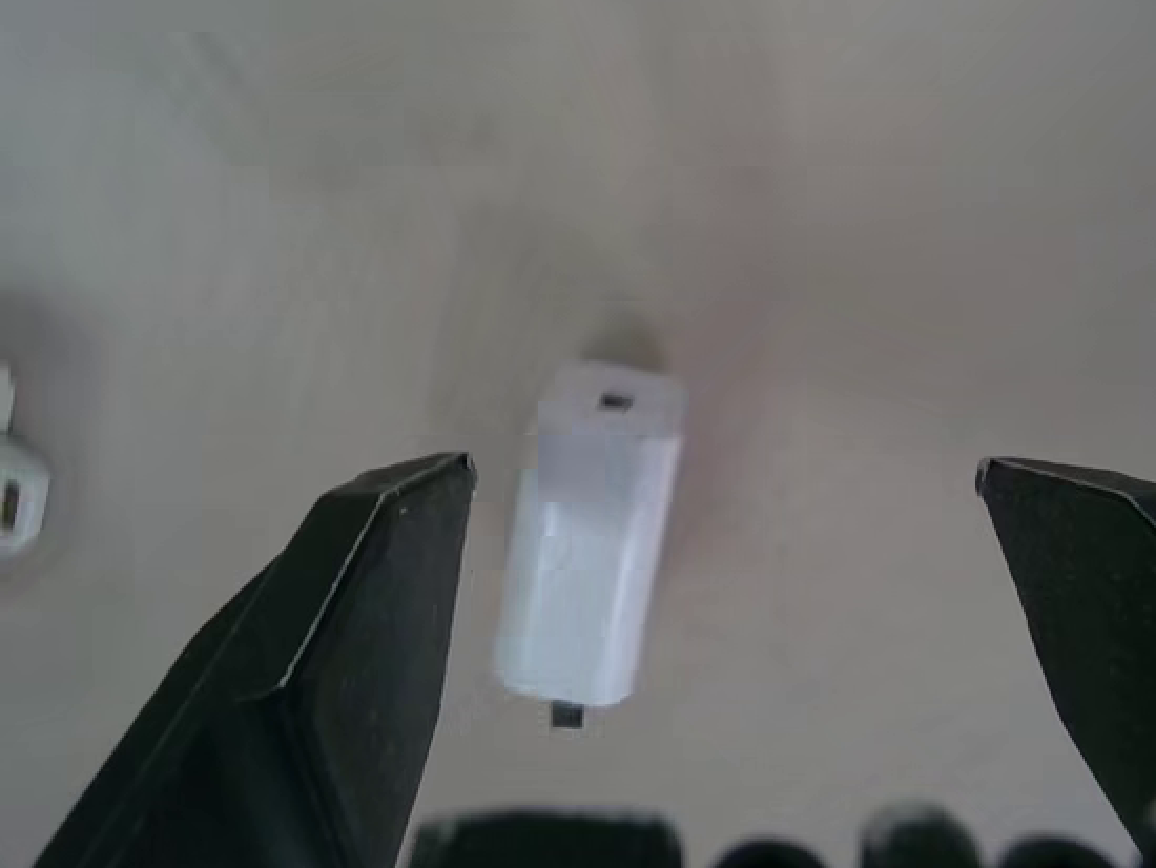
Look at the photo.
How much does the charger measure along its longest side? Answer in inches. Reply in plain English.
close to 2.3 in
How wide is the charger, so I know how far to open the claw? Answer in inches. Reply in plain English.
Maybe 0.9 in.
